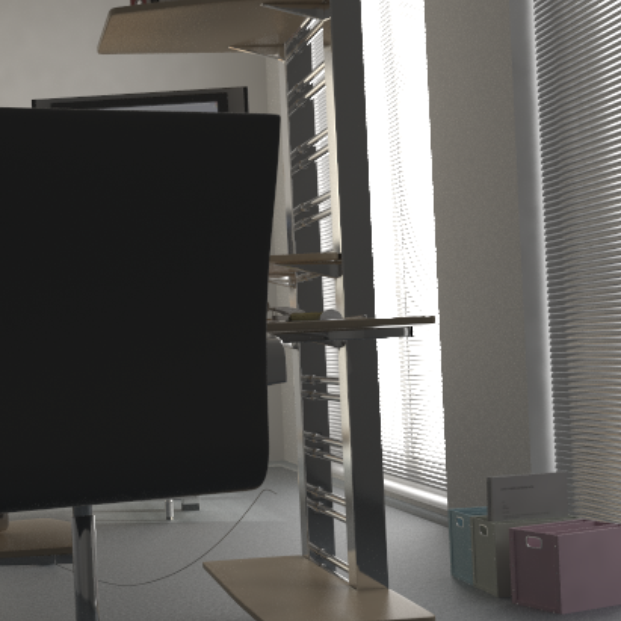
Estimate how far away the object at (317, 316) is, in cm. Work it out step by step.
Edge pixels: (287, 316), (342, 315)
Actual size ≈ 11.8 cm
Size in the image = √((342 − 287)² + (316 − 315)²) = 55 px
Focal length ≈ 1340 px
Depth = focal length × actual size ÷ size in the image = 1340 × 11.8 ÷ 55 = 287.5 cm
